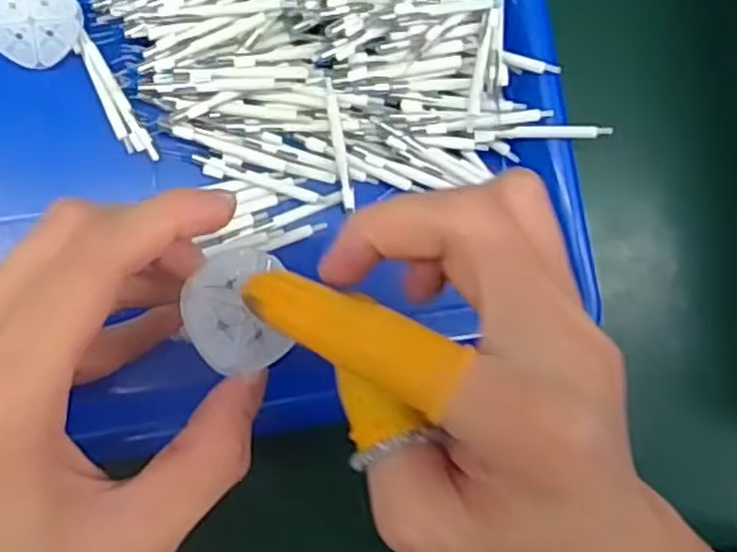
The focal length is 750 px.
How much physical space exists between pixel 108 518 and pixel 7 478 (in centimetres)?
3.2

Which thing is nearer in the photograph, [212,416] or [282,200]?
[212,416]

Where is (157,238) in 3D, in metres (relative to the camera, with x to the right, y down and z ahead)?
(-0.054, -0.010, 0.186)

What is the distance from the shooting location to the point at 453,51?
31.3cm

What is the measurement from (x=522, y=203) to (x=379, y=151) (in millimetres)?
123

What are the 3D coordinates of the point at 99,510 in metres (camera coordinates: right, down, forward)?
(-0.070, 0.061, 0.193)

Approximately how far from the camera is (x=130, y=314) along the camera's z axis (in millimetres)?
248

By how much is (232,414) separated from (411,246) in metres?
0.070

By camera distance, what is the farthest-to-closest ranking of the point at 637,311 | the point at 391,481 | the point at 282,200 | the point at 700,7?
the point at 700,7 → the point at 637,311 → the point at 282,200 → the point at 391,481

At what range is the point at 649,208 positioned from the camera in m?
0.373

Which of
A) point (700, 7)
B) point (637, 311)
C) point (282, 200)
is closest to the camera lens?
point (282, 200)

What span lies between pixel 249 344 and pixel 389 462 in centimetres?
5.2

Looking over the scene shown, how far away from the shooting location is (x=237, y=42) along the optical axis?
28.9cm

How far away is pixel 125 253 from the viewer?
0.181 metres

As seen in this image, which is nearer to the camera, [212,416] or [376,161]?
[212,416]

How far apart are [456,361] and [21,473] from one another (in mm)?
108

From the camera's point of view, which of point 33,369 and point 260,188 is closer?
point 33,369

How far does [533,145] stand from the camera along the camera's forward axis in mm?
332

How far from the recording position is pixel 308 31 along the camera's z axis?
0.982 ft

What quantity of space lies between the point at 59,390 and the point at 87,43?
0.166 metres

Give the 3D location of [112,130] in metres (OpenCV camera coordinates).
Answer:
(-0.103, -0.058, 0.287)

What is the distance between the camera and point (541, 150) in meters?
0.330

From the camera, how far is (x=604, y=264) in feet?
1.186
